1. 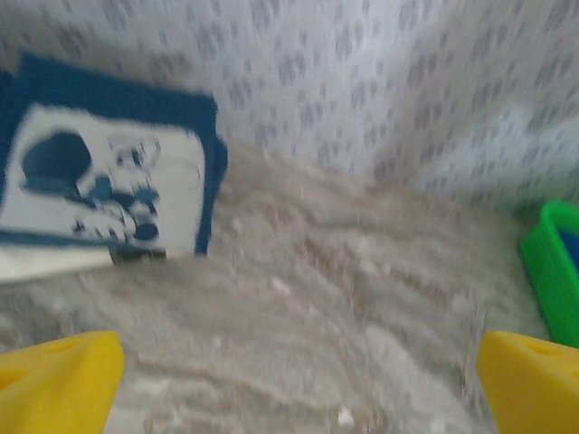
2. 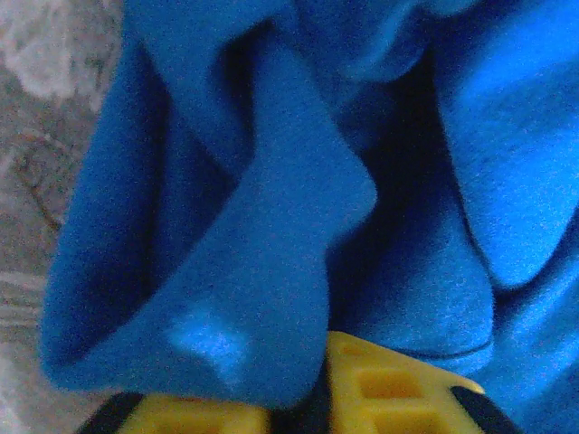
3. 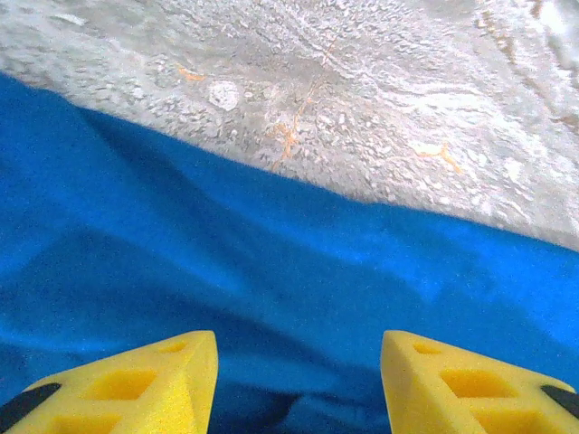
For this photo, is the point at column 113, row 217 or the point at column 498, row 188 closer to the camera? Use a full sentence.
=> Checking the point at column 113, row 217 against the point at column 498, row 188, the one with less depth is the point at column 113, row 217.
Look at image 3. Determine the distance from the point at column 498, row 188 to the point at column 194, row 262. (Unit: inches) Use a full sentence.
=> Measured point to point, the point at column 498, row 188 and the point at column 194, row 262 are 5.2 in apart.
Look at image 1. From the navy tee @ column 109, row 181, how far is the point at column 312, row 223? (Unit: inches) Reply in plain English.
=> Straight-line distance, the navy tee @ column 109, row 181 to the point at column 312, row 223: 12.2 in.
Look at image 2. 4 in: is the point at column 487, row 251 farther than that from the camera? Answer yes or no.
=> no
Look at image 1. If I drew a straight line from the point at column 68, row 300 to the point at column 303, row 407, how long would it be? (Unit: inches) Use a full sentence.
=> The point at column 303, row 407 lies at a distance from the point at column 68, row 300 of about 11.6 in.
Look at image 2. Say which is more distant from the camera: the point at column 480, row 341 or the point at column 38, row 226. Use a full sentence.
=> Measured from the camera, the farther of the point at column 480, row 341 and the point at column 38, row 226 is the point at column 480, row 341.
